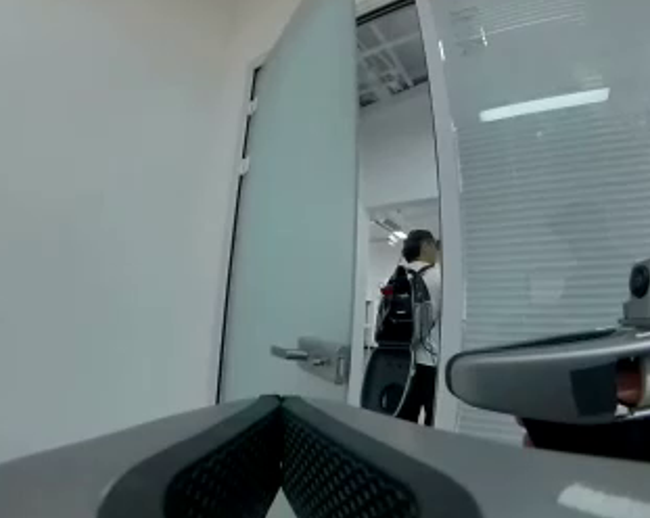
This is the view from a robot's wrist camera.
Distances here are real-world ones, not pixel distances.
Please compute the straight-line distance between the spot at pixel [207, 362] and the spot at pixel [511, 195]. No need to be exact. It's about 126 centimetres.
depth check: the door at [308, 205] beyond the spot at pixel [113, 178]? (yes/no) No.
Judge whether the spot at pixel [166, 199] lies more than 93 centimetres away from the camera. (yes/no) Yes.
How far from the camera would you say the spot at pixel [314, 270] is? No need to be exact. About 69 centimetres.
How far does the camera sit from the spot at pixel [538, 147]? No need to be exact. Roughly 74 centimetres.
